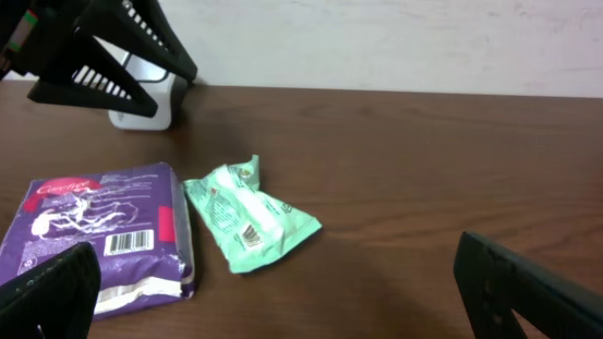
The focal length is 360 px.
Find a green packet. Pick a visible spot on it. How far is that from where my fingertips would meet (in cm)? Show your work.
Where the fingertips would meet: at (268, 271), depth ≈ 9.5 cm
Green packet: at (258, 226), depth ≈ 28.7 cm
Forward = object depth − fingertip depth = 28.7 − 9.5 = 19.2 cm
Right of the fingertips ≈ -0.8 cm
Down from the fingertips ≈ 3.4 cm
Total distance = √(forward² + right² + down²) = √(19.2² + (-0.8)² + 3.4²) = 19.5 cm
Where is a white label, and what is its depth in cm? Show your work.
Location: (135, 241)
Opposite edges: (105, 246), (153, 239)
Apparent span = √((153 − 105)² + (246 − 239)²) = 49 px
True span ≈ 3.2 cm
Distance from the camera = focal length × true span ÷ apparent span = 360 × 3.2 ÷ 49 = 23.5 cm
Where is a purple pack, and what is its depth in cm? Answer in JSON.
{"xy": [118, 209], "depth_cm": 26.7}
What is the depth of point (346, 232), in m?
0.324
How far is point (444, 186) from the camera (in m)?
0.379
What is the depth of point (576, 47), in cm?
53.2
